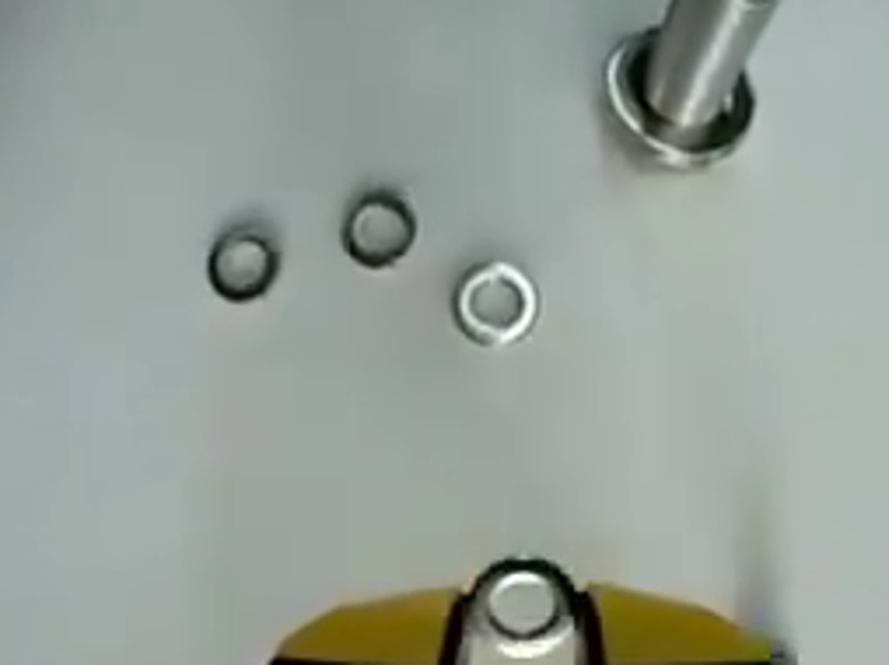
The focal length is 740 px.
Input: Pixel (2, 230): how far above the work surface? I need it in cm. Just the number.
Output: 0.0
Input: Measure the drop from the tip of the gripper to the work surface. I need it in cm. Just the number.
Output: 2.3
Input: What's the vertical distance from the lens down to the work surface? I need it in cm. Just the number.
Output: 16.2
